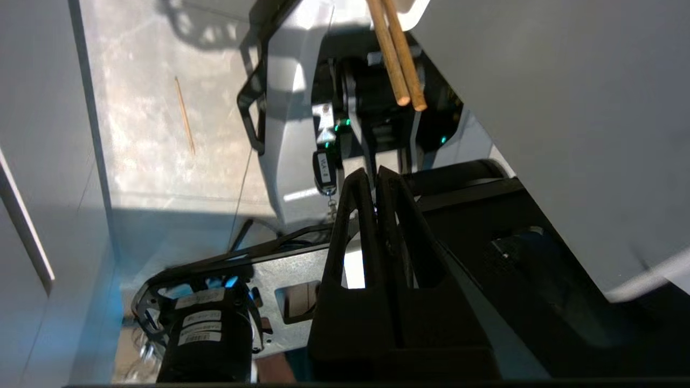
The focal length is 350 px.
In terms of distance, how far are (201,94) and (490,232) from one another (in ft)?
2.723

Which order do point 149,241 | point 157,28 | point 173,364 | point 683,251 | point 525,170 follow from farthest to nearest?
1. point 149,241
2. point 157,28
3. point 173,364
4. point 525,170
5. point 683,251

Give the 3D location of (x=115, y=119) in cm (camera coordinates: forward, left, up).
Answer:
(92.4, 60.1, 20.9)

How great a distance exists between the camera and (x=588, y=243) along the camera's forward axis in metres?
0.168

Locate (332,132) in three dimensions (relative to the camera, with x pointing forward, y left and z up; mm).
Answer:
(814, 23, 153)

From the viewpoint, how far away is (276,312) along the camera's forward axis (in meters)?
0.417

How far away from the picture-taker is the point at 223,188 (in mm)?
1163

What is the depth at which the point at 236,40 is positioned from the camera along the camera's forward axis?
84.6cm

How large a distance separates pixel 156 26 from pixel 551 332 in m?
0.914

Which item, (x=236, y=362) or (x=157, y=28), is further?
(x=157, y=28)

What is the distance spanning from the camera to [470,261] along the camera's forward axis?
1.104 ft

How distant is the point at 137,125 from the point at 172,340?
2.558 ft

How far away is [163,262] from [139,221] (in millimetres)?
252

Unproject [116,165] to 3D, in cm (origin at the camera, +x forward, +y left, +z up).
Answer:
(102.5, 66.3, 9.7)

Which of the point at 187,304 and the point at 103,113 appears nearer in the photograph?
the point at 187,304

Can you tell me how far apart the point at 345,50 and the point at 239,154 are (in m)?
0.565

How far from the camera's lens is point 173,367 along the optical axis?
0.331 metres

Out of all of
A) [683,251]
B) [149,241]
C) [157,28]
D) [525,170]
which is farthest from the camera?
[149,241]

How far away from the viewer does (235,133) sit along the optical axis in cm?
102.4

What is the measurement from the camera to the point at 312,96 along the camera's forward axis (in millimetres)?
709

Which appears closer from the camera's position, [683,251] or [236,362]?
[683,251]

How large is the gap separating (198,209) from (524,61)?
3.882 ft

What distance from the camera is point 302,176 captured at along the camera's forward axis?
0.815 m
